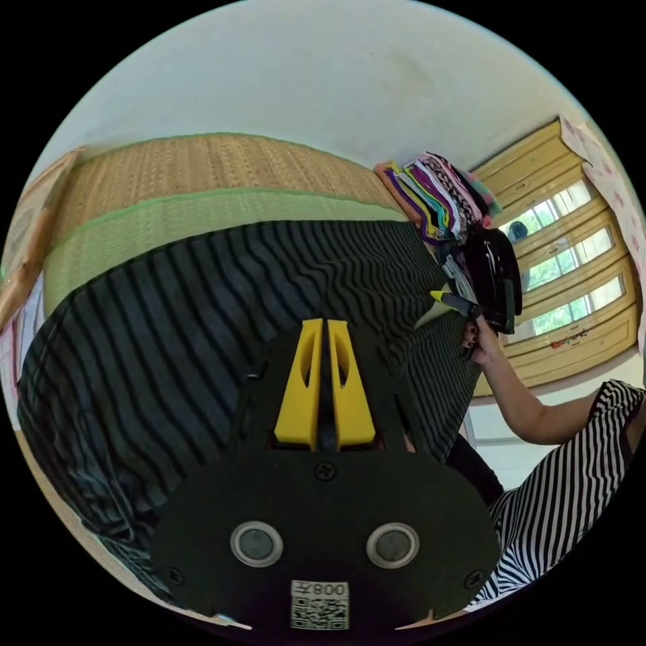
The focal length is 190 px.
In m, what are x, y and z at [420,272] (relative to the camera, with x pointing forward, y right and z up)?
(0.497, 0.278, 0.169)

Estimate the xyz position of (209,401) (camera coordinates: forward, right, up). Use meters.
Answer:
(0.152, -0.109, -0.067)

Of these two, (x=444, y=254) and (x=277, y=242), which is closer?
(x=277, y=242)

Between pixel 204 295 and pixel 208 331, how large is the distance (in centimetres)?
4.1

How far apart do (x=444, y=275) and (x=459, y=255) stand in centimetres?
10.6

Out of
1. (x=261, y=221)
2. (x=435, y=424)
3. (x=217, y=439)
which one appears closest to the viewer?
(x=217, y=439)

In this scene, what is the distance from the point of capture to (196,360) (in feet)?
0.517

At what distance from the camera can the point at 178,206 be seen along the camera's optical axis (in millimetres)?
189

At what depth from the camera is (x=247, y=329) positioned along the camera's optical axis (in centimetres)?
19.6

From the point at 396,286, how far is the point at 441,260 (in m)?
0.468

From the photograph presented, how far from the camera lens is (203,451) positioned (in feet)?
0.433

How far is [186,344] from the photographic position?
0.157 meters

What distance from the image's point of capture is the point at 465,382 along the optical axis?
46.8 cm

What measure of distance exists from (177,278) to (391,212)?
2.167 ft

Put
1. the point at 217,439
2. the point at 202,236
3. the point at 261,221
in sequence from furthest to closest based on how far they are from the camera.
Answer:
the point at 261,221 → the point at 202,236 → the point at 217,439

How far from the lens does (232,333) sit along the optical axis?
0.185 m

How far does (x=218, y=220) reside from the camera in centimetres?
22.2

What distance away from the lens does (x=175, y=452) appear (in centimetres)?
11.7

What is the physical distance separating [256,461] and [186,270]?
20.8 centimetres

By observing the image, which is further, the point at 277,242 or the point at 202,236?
the point at 277,242

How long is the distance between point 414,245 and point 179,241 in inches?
24.39

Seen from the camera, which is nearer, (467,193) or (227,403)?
(227,403)

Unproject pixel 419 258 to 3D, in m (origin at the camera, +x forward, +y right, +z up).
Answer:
(0.529, 0.298, 0.225)
